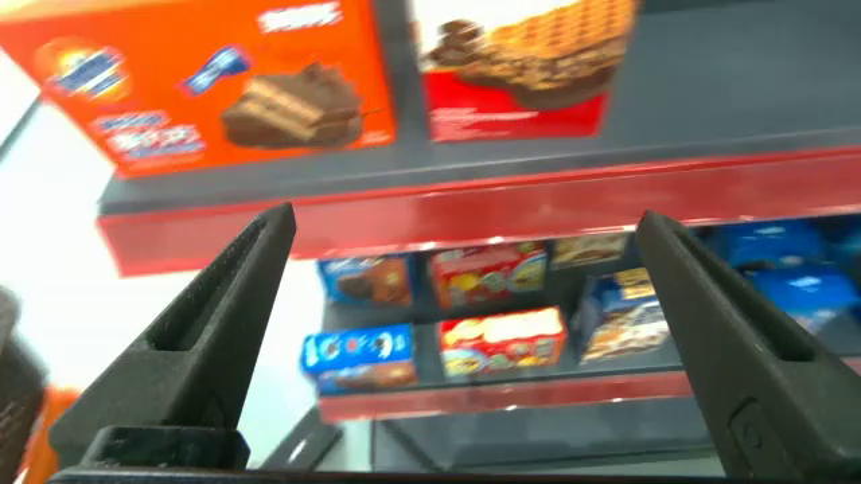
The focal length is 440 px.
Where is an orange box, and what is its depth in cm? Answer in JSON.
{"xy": [222, 81], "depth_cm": 21.6}
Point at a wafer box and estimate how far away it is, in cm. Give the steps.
Position in the image: (525, 67)
Edge pixels: (421, 70), (616, 70)
Size in pixels = 616 - 421 = 195 px
Physical size ≈ 9.4 cm
Distance = focal length × physical size / size in pixels = 440 × 9.4 / 195 = 21.2 cm
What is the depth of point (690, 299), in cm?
10.0
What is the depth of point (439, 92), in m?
0.226
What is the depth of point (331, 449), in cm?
90.9
